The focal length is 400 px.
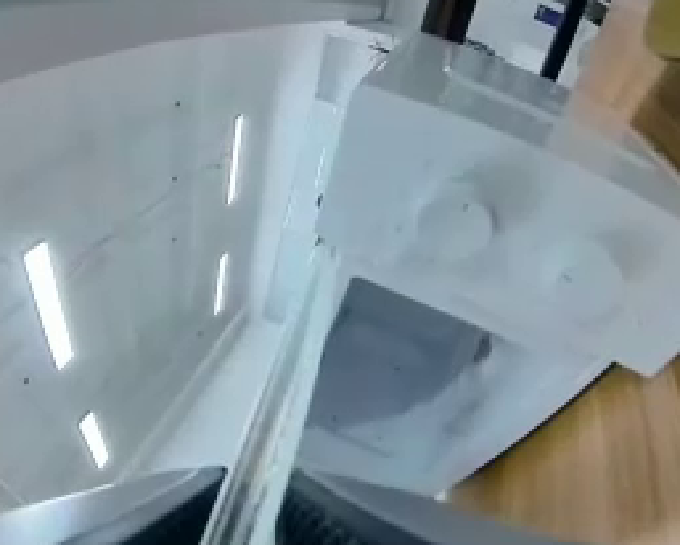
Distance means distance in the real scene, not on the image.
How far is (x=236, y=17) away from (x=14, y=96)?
1485 mm

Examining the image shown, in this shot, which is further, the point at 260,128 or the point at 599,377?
the point at 260,128

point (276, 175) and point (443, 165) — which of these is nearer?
point (443, 165)

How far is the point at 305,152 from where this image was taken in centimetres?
488.0

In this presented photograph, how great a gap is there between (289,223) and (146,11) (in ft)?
13.144

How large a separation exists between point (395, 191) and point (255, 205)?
543.7cm

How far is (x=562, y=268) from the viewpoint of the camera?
0.624 feet

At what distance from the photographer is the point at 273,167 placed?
5061mm

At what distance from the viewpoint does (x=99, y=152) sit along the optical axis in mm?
2712

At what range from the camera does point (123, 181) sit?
122.71 inches

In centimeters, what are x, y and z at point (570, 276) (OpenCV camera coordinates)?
(11.4, 0.2, 19.3)

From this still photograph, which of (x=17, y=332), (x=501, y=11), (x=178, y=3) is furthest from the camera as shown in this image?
(x=501, y=11)

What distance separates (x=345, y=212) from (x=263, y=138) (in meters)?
5.063

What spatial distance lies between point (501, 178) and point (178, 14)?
1934mm

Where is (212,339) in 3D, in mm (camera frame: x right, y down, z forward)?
(-1875, 1023, 5696)

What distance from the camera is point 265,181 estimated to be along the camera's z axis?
204.56 inches

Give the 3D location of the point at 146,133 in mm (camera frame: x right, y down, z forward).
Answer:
(-1683, -1266, 3167)

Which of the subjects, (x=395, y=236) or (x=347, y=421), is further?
(x=347, y=421)

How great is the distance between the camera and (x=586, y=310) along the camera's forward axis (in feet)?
0.668

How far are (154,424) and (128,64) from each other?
426.6cm

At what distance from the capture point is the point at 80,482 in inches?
149.24

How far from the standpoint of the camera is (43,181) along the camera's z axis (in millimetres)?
2326

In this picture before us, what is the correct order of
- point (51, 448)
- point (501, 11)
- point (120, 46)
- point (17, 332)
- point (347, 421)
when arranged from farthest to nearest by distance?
point (501, 11) → point (51, 448) → point (17, 332) → point (120, 46) → point (347, 421)
